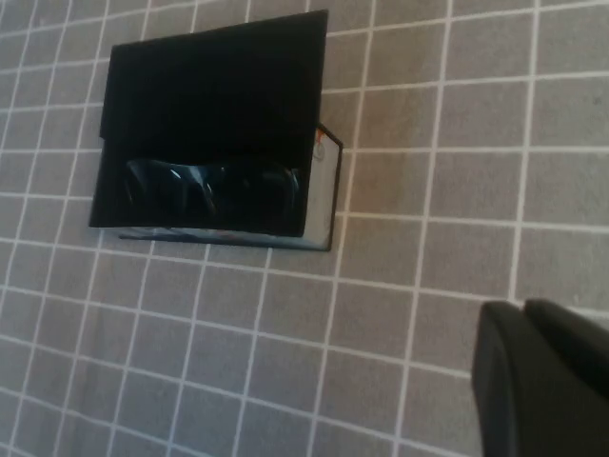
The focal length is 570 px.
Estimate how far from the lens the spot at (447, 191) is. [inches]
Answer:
12.5
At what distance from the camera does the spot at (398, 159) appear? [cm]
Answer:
33.6
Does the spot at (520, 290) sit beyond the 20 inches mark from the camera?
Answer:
no
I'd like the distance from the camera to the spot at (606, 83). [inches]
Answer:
11.5
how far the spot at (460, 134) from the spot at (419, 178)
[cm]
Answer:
3.3
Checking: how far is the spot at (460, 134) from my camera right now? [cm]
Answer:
32.2
